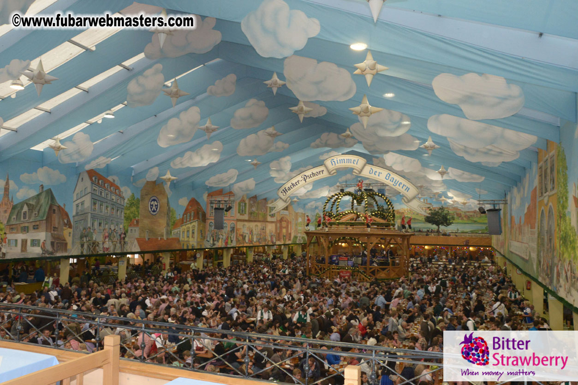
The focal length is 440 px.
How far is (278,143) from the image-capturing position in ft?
67.3

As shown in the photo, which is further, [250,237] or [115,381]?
[250,237]

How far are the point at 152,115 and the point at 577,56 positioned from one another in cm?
1290

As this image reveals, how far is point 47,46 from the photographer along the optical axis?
31.6ft

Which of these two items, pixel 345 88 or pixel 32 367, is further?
pixel 345 88

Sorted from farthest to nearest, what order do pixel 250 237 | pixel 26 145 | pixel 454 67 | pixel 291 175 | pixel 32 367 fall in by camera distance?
pixel 250 237 > pixel 291 175 > pixel 26 145 > pixel 454 67 > pixel 32 367

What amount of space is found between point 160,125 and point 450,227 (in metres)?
35.2

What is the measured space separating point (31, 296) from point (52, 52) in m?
6.97

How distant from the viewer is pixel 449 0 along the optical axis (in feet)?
20.1

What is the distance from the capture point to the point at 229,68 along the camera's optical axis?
1424cm

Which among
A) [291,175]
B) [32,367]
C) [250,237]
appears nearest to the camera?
[32,367]

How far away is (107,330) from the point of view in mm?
8594

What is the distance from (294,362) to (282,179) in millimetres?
17704

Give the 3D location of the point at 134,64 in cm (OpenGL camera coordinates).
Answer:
(-439, 364, -1254)

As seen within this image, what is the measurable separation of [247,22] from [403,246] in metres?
16.6

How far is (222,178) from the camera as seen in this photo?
23.3 metres

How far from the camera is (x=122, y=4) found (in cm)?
919

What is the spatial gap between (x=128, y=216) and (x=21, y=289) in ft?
16.9

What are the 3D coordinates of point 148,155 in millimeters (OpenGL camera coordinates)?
(-5945, 1565, -18656)

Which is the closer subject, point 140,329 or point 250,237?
point 140,329

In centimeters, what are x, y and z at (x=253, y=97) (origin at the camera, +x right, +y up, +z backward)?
(-133, 355, -1644)

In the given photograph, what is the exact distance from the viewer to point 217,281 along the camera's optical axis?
18.3 meters

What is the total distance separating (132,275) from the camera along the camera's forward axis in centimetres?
2122
